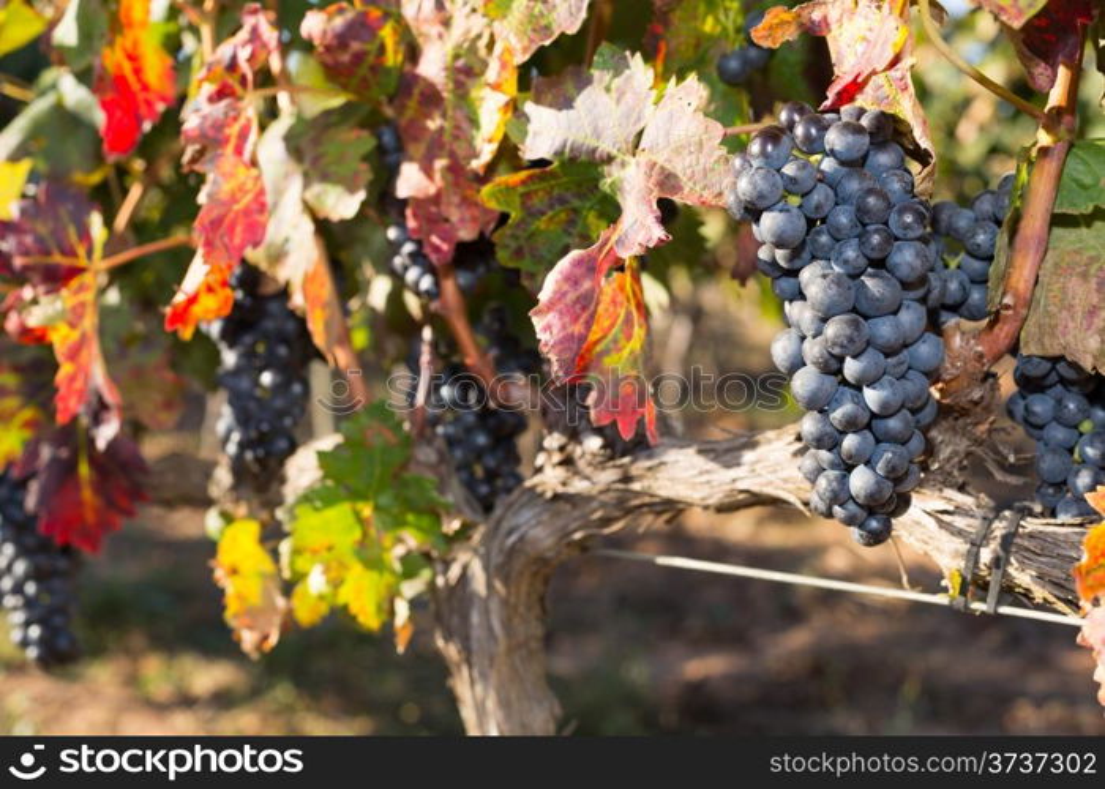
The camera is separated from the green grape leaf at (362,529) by 0.96 m.
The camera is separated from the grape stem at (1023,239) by 0.75 m.
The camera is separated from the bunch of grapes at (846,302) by 0.71 m.
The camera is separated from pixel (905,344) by 0.73 m.
